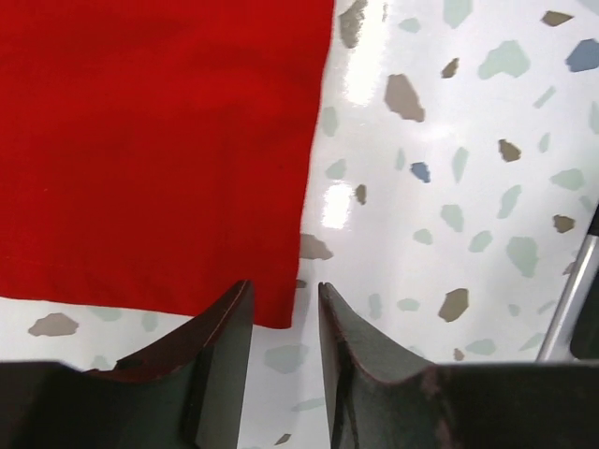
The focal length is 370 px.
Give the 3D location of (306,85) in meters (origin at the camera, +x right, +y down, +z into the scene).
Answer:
(0.000, -0.056, 0.143)

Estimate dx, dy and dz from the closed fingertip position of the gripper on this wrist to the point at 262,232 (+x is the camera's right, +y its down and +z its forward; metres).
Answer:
(-0.010, -0.022, 0.010)

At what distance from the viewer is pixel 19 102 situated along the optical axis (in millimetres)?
130

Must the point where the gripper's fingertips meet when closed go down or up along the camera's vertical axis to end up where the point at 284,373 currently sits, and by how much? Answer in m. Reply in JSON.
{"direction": "down", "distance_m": 0.049}

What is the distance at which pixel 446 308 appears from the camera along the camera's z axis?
0.181 m

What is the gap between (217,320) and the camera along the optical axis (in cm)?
9.9

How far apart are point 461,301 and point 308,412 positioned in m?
0.098

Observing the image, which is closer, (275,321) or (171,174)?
(171,174)

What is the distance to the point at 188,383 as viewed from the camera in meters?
0.061

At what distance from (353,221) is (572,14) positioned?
0.122 m

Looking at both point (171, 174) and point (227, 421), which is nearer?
point (227, 421)

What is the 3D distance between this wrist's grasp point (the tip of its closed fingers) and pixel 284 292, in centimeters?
2.0

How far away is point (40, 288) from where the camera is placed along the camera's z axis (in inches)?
6.05

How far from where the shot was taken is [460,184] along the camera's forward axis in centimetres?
16.3

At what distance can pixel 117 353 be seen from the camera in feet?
0.551

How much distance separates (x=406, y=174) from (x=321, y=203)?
3.9 cm

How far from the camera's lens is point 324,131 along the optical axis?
14.9 cm

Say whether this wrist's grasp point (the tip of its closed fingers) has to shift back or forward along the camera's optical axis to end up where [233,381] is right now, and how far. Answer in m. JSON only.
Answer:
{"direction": "back", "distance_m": 0.049}

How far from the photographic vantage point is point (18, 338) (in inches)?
6.32

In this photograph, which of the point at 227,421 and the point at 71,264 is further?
the point at 71,264

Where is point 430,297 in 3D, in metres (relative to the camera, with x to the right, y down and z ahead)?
(0.062, 0.035, 0.179)

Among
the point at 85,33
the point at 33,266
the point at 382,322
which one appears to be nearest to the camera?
the point at 85,33

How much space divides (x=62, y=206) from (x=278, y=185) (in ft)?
0.284

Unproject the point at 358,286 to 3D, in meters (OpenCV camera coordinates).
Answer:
(0.025, 0.028, 0.172)

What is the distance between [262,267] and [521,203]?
0.124 metres

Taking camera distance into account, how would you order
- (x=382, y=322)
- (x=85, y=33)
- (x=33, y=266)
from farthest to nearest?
(x=382, y=322) > (x=33, y=266) > (x=85, y=33)

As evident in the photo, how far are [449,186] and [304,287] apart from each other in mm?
80
